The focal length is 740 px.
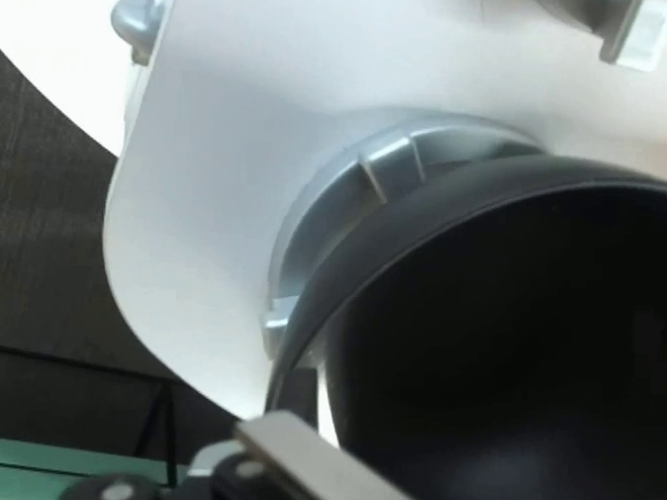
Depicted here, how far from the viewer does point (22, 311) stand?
158.7cm

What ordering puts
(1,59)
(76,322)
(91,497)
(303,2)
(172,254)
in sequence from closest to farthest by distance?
(91,497) < (303,2) < (172,254) < (1,59) < (76,322)

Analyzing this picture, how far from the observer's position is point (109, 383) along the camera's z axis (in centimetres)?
171.3

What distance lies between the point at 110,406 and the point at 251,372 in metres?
1.552

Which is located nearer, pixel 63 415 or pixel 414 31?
pixel 414 31

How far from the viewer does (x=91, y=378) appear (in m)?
1.698

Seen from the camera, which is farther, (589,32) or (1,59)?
(1,59)

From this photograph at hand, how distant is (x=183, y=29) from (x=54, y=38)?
47.6 centimetres

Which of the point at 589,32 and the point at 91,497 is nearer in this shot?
the point at 91,497

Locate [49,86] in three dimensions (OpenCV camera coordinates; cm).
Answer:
(-24.7, -14.2, 67.4)

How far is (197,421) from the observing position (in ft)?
5.784

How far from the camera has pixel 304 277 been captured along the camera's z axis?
0.905 feet

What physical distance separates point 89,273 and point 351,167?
4.652 feet

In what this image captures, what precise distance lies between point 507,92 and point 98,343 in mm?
1533

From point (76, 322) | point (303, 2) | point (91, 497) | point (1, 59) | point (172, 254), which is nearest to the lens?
point (91, 497)

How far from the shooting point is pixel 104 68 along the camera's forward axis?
673 millimetres

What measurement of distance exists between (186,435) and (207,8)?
165.3cm

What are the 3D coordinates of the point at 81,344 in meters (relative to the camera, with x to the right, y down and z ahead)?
(-0.551, 0.211, 1.655)

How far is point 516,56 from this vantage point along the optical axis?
10.26 inches

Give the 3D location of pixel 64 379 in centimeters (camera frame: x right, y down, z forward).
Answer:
(-60.0, 29.2, 168.7)

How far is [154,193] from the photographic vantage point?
0.258m

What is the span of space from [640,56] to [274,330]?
0.511 feet

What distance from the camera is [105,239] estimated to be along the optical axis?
263mm
